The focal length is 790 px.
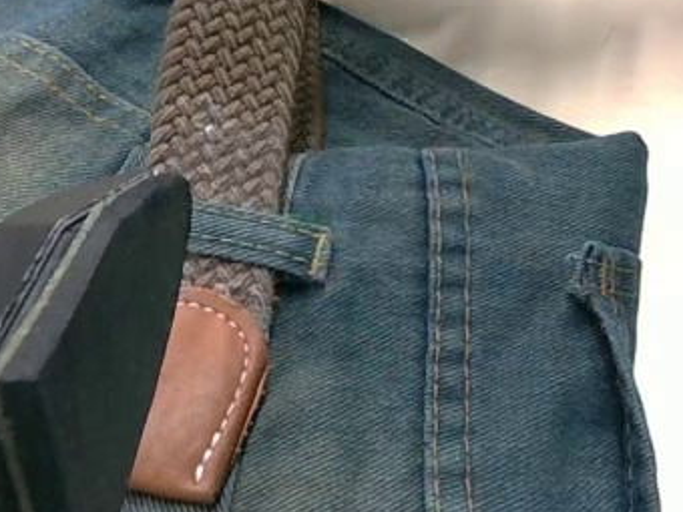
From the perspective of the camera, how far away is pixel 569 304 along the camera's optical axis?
201mm

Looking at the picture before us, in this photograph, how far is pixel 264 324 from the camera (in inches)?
7.24

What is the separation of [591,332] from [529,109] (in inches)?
3.49

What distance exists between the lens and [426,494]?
0.181m

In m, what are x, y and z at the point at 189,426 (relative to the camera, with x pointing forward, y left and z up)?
(0.168, 0.030, -0.034)

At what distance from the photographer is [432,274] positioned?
0.197 metres

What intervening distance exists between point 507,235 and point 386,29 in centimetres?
11.8

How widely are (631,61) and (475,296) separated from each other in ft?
0.492

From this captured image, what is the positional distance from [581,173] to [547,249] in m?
0.029

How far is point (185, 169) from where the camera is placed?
0.191m

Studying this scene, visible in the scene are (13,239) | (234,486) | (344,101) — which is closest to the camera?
(13,239)

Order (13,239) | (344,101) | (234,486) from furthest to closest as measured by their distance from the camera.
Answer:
1. (344,101)
2. (234,486)
3. (13,239)

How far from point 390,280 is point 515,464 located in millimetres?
52

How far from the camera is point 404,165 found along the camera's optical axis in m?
0.209

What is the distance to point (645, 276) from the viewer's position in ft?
0.763

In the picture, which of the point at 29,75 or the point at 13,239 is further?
the point at 29,75

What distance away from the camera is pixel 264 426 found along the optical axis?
0.600 ft

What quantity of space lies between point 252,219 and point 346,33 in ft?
0.319

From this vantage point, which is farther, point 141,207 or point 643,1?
point 643,1

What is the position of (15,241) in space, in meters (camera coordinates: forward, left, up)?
(0.074, 0.029, 0.001)

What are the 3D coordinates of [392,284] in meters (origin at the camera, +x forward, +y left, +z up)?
(0.197, -0.013, -0.007)

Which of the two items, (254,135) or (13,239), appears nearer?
(13,239)

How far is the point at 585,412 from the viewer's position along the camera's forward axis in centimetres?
19.1
